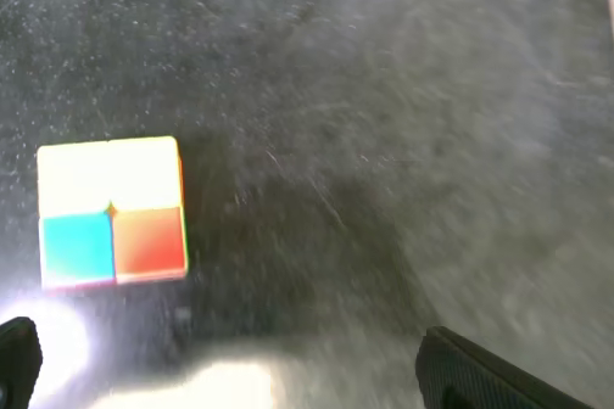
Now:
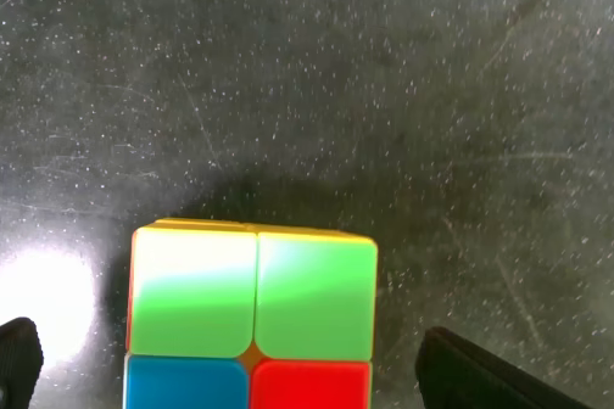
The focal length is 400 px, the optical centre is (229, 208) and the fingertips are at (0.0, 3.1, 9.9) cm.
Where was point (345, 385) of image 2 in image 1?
[166, 221]
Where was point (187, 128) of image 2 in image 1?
[89, 112]
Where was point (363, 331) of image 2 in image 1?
[172, 189]
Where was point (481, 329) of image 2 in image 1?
[304, 225]
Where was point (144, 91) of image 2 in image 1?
[58, 92]
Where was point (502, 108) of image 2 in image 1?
[297, 80]
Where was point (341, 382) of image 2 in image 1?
[164, 219]
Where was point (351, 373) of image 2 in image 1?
[169, 213]
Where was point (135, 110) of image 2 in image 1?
[54, 104]
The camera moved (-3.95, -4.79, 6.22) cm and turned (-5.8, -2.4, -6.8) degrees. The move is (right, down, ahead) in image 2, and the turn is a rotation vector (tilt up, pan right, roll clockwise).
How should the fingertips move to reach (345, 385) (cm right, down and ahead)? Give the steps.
Match in image 1: (166, 221)
Lens distortion: small
Without the rotation = (166, 221) rotated by (5.8, 2.4, 6.8) degrees = (184, 174)
Disparity in y = 174 - 385 = -211 px
Pixels from centre = 174 - 208 = -34 px
Depth = (focal length × move down - pixels from centre × move ahead) / disparity = (400 × (-4.79) - (-34) × 6.22) / (-211) = (-1916 - (-211.48)) / (-211) = -1704.52 / (-211) = 8.1 cm
Right of the camera = (x - centre x) × depth / focal length = (345 - 229) × 8.1 / 400 = 2.3 cm
Down from the camera = (y - centre y) × depth / focal length = (385 - 208) × 8.1 / 400 = 3.6 cm
Offset = (right, down, depth) - fingertips = (2.3, 3.6, 8.1) - (0.0, 3.1, 9.9) = (2.3, 0.5, -1.8) cm
Between the fingers? maybe
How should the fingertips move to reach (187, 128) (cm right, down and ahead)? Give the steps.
Match in image 1: (89, 112)
Lens distortion: small
Without the rotation = (89, 112) rotated by (5.8, 2.4, 6.8) degrees = (118, 54)
Disparity in y = 54 - 128 = -74 px
Pixels from centre = 54 - 208 = -154 px
Depth = (focal length × move down - pixels from centre × move ahead) / disparity = (400 × (-4.79) - (-154) × 6.22) / (-74) = (-1916 - (-957.88)) / (-74) = -958.12 / (-74) = 12.9 cm
Right of the camera = (x - centre x) × depth / focal length = (187 - 229) × 12.9 / 400 = -1.4 cm
Down from the camera = (y - centre y) × depth / focal length = (128 - 208) × 12.9 / 400 = -2.6 cm
Offset = (right, down, depth) - fingertips = (-1.4, -2.6, 12.9) - (0.0, 3.1, 9.9) = (-1.4, -5.7, 3.0) cm
Between the fingers? no
